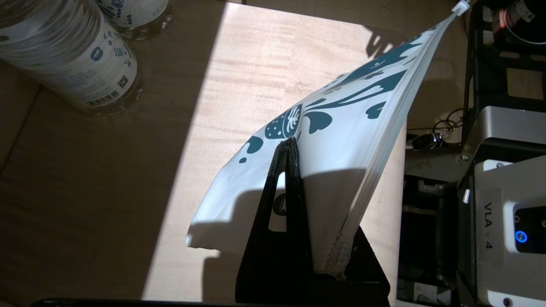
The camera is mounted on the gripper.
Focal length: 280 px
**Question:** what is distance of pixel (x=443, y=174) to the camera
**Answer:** It's about 780 millimetres away.

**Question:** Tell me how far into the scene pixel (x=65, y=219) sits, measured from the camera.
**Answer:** Close to 231 millimetres.

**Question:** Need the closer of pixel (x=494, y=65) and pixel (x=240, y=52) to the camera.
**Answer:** That's pixel (x=240, y=52).

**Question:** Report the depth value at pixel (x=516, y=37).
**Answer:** Approximately 433 millimetres.

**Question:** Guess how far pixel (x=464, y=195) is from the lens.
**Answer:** 429 millimetres.

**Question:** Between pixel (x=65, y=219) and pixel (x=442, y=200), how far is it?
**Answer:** That's roughly 563 millimetres.

